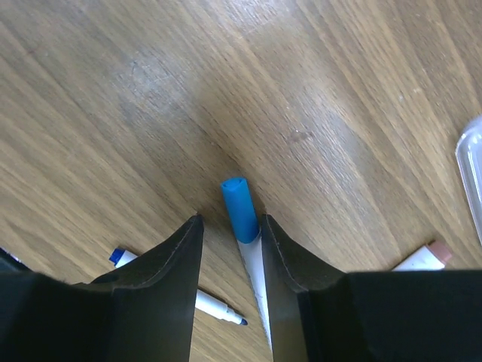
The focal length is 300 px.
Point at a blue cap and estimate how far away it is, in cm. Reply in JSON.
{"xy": [242, 207], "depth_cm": 13.9}
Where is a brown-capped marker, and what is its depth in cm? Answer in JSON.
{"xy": [422, 259], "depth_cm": 15.2}
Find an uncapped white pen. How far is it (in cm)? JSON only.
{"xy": [211, 305], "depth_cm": 16.6}
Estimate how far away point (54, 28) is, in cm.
11.6
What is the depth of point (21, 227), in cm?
15.4
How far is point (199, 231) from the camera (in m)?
0.133
